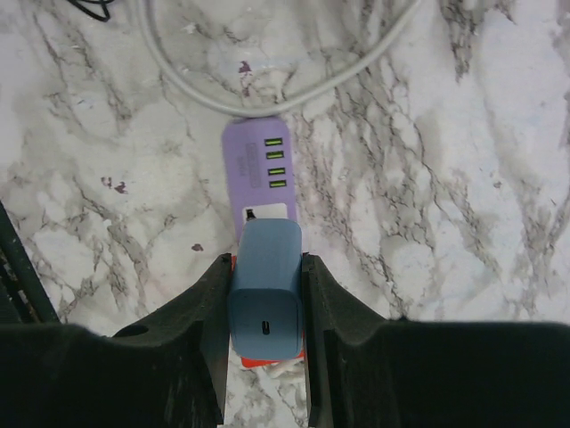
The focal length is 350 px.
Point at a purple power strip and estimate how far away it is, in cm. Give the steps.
Location: (256, 144)
Edge pixels: (228, 182), (292, 172)
Apparent span = sqrt((292 - 228)**2 + (182 - 172)**2) = 65 px
Actual span ~ 4.8 cm
Depth = focal length * actual span / apparent span = 350 * 4.8 / 65 = 25.8 cm
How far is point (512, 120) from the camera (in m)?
0.297
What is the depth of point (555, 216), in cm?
33.6
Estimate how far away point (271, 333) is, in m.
0.127
